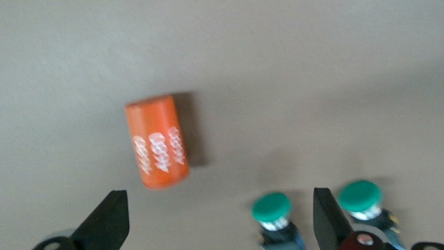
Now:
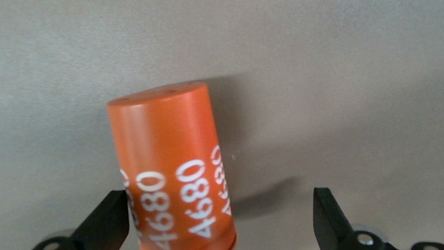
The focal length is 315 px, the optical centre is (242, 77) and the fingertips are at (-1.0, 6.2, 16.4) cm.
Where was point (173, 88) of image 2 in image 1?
[156, 97]
